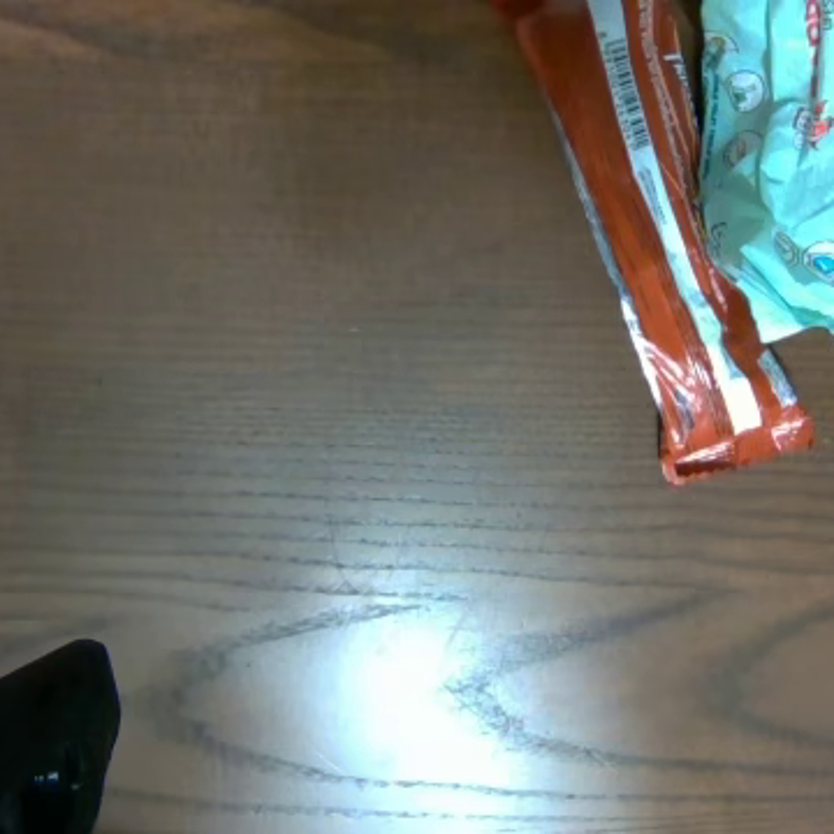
- How far does the hand need to go straight ahead to be even with the small orange packet at x=603, y=45 (m)?
= 0.168
- to point at the small orange packet at x=603, y=45 how must the gripper move in left right and up down
In m, please.
= 0.036 right / 0.074 up
- from the fingertips, is the teal packet at x=793, y=49 under 0.1 m away
Reply YES or NO.
= NO
